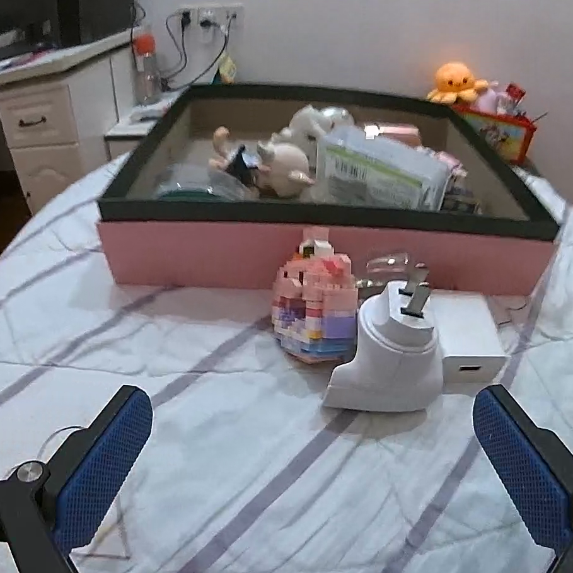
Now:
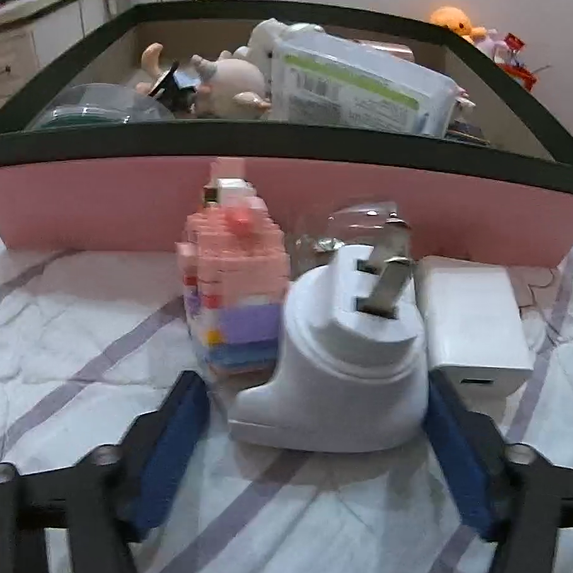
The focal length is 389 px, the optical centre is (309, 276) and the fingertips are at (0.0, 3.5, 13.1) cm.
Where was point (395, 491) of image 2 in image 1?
[414, 435]
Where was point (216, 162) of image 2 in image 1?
[308, 229]
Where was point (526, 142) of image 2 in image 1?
[506, 201]
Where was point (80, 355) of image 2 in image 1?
[194, 356]
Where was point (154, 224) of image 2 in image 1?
[244, 269]
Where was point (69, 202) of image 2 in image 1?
[180, 251]
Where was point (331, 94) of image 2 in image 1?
[360, 175]
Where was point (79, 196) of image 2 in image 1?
[189, 247]
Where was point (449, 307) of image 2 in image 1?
[446, 320]
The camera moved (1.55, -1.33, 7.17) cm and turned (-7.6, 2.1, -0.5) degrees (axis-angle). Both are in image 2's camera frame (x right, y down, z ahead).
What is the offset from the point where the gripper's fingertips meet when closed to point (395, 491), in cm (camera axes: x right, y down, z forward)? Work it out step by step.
Same point in image 1: (414, 435)
Lens distortion: large, but it mostly cancels out here
Corrected for the turn = (414, 435) rotated by (7.6, -2.1, 0.5) degrees = (394, 377)
Parallax in y = 377 - 491 = -114 px
Pixels from centre = 377 - 276 = 101 px
Depth = (focal length * move down - pixels from centre * move ahead) / parallax = (389 * (-1.33) - 101 * 7.17) / (-114) = (-517.37 - 724.17) / (-114) = -1241.54 / (-114) = 10.9 cm
Right of the camera ~ 2.8 cm
Down from the camera ~ 6.9 cm
Offset = (right, down, depth) - fingertips = (2.8, 6.9, 10.9) - (0.0, 3.5, 13.1) = (2.8, 3.4, -2.2) cm
Is that point where the fingertips would close? no
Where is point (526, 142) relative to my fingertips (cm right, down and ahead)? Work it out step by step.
Same point in image 1: (506, 201)
Lens distortion: too large to triangulate
Depth ~ 19.4 cm
Right of the camera ~ 12.8 cm
Down from the camera ~ -7.9 cm
Offset = (right, down, depth) - fingertips = (12.8, -7.9, 19.4) - (0.0, 3.5, 13.1) = (12.8, -11.4, 6.3) cm
Is that point where the fingertips would close? no
